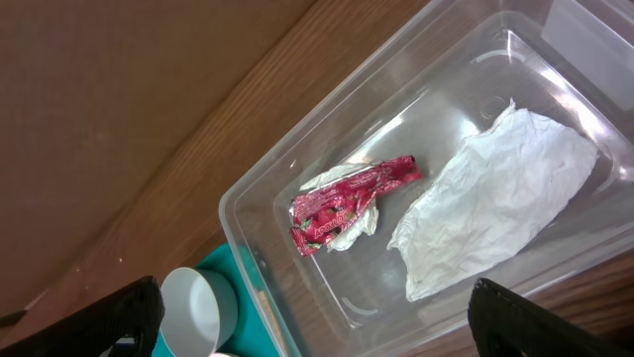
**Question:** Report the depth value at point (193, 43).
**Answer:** 36.7 cm

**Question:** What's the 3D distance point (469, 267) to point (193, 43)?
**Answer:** 36.6 cm

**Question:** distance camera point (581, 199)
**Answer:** 24.8 cm

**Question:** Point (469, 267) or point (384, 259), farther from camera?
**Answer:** Point (384, 259)

